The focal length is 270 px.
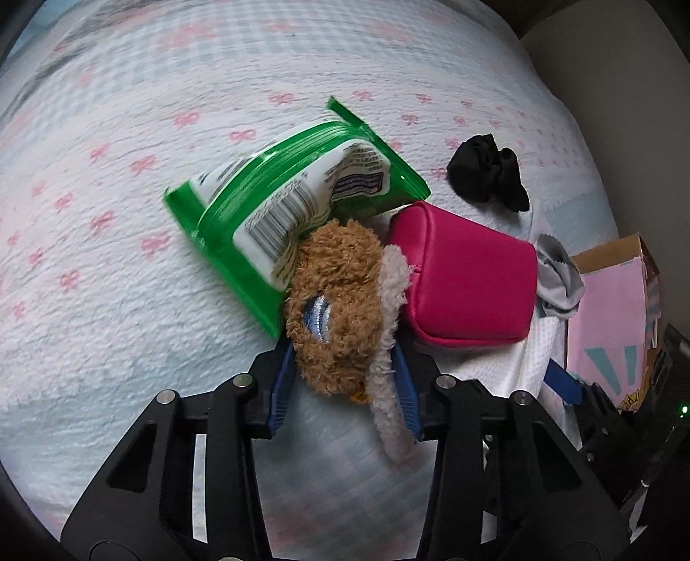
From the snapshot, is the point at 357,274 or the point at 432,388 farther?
the point at 357,274

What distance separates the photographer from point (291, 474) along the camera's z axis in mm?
101

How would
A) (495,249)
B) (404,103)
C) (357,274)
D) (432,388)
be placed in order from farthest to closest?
(404,103) > (495,249) > (357,274) > (432,388)

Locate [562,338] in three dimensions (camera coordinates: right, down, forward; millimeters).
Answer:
(213, 67, 187)

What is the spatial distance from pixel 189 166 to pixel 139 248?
0.156 feet

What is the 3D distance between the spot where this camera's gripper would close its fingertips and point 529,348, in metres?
0.152

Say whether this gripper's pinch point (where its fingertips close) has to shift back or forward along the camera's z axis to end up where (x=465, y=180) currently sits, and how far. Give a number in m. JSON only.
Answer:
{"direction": "forward", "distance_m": 0.037}

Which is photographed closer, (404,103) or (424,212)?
(424,212)

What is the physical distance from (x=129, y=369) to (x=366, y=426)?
0.390ft

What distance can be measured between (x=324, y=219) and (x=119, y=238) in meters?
0.101

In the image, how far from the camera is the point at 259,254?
90mm

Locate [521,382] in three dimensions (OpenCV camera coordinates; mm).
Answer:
(135, 86, 155)

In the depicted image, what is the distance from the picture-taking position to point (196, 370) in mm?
97

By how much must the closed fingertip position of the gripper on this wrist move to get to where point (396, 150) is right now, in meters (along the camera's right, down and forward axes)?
(0.034, -0.110, 0.024)

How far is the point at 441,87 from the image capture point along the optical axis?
191mm

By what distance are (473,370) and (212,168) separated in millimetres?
188

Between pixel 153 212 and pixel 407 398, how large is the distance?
0.134 metres

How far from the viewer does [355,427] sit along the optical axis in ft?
0.381

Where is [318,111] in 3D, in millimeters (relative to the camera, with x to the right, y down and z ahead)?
(-15, -97, 142)

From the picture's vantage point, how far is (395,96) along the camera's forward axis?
0.546ft

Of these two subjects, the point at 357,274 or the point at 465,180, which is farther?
the point at 465,180

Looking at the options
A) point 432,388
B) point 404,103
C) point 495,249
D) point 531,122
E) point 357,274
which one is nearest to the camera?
point 432,388

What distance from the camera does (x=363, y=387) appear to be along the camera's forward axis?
10.2cm

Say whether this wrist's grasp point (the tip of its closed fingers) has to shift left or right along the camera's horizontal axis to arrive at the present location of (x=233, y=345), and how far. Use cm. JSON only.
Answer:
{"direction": "left", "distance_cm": 4.7}

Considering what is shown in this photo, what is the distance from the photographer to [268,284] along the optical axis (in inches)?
3.67

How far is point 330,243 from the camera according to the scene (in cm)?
9.8

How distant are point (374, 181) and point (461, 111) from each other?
0.165 m
